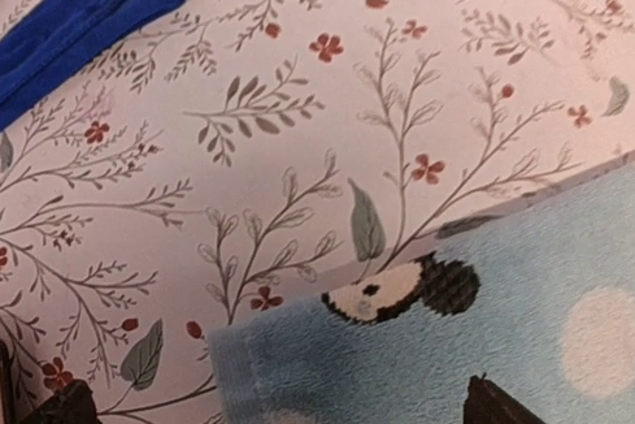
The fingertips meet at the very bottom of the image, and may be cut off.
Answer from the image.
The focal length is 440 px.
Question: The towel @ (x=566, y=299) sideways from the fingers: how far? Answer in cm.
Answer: Maybe 11 centimeters right.

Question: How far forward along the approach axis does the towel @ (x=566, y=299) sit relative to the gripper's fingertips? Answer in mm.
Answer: It's 48 millimeters.

